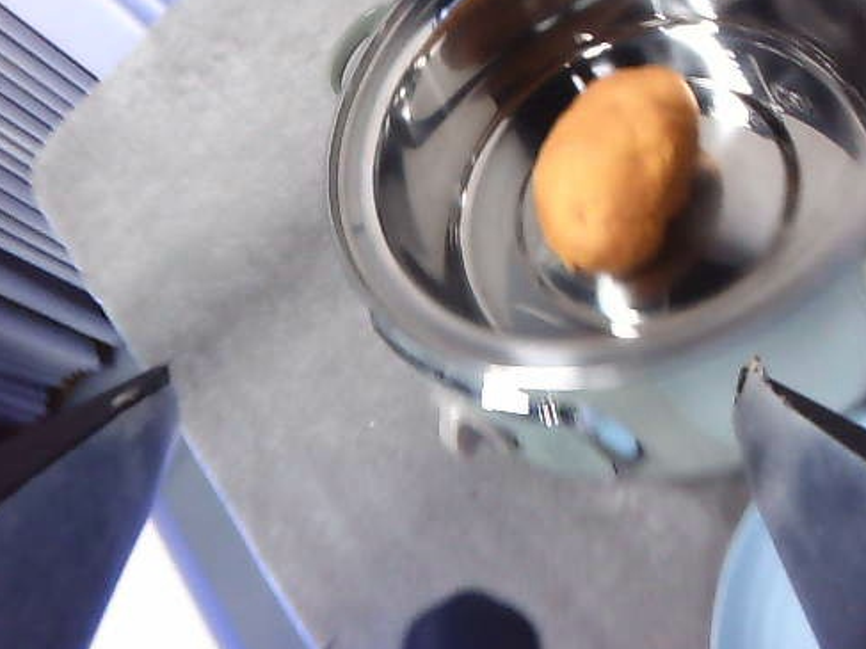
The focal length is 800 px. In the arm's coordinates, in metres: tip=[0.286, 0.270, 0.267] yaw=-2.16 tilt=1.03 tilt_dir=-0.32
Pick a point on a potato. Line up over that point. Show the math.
Potato: at (614, 166)
Where the gripper would land: (700, 623)
Gap right in the image ≈ 0.009 m, after correcting for the viewing angle (in raw pixels, the point is left of the landing spot)
Gap up in the image ≈ 0.150 m
Image right, in the arm's axes = (cos(yaw), sin(yaw)) = (cos(-2.16), sin(-2.16)) = (-0.556, -0.831)
Image up, in the arm's axes = (-sin(yaw), cos(yaw)) = (0.831, -0.556)
Move = gap right × image right + gap up × image up = 0.009 × (-0.556, -0.831) + 0.150 × (0.831, -0.556) = (0.120, -0.091) m
Target = tip + move = (0.286, 0.270) + (0.120, -0.091) = (0.406, 0.179) m
Distance to move = √(0.120² + (-0.091)²) = 0.151 m
Lined up before moving (within 0.02 m)? 0.151 ≥ 0.02, so no
